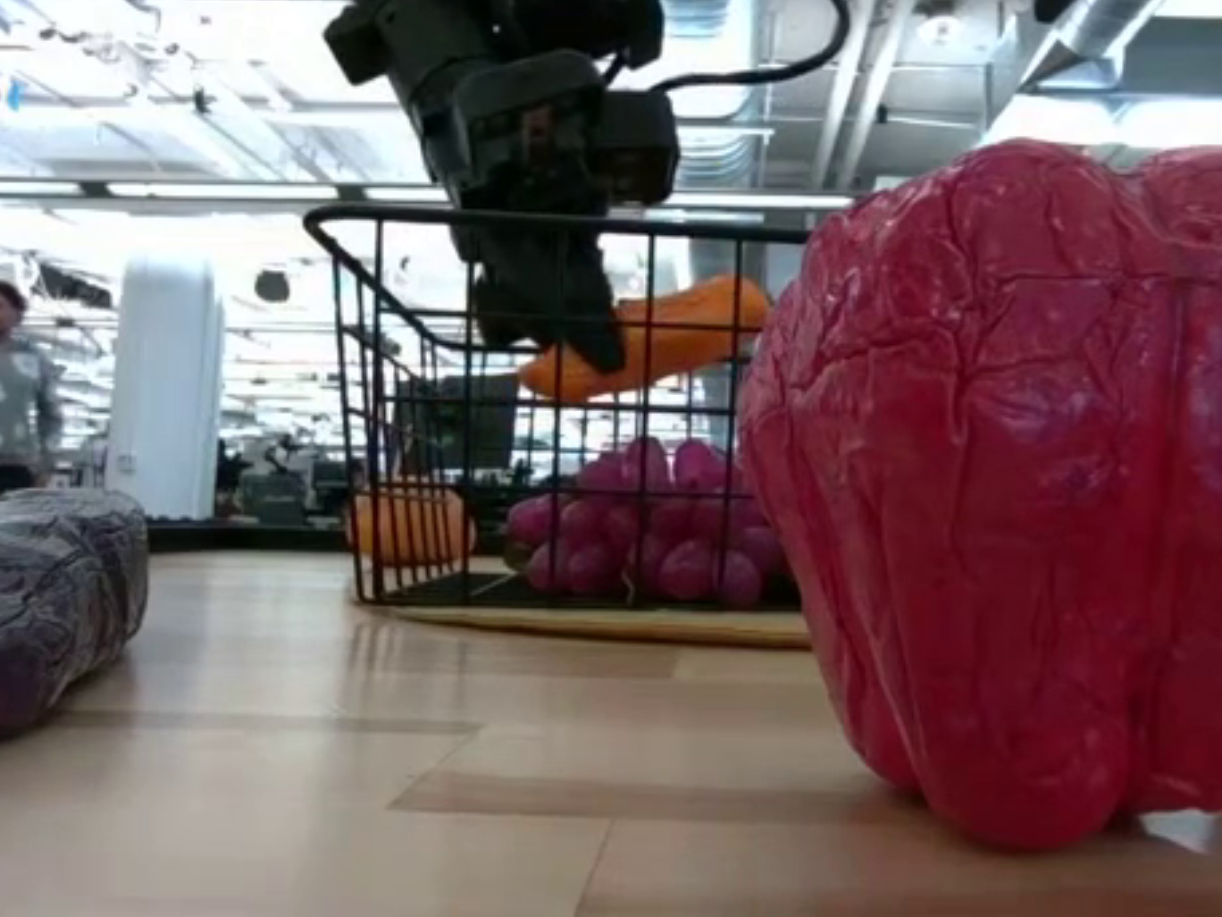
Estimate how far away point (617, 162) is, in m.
0.41
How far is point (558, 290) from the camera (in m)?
0.37
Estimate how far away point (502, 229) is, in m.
0.35
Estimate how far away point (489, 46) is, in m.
0.40
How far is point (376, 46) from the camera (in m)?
0.41
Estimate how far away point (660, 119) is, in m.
0.40
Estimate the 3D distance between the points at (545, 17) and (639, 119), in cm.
6.6
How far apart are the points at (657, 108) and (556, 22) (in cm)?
6.3
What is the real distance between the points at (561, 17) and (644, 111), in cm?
6.0
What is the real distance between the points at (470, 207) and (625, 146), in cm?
7.6
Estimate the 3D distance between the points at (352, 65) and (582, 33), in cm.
11.3
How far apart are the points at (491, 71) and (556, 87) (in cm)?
2.3
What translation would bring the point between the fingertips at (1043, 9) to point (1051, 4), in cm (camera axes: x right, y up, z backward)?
0.2, 0.0, 0.7
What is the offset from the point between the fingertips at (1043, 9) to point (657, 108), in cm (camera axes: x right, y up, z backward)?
-21.4, -9.2, 9.6
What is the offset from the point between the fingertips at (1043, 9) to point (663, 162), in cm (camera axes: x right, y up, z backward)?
-21.2, -11.4, 8.5
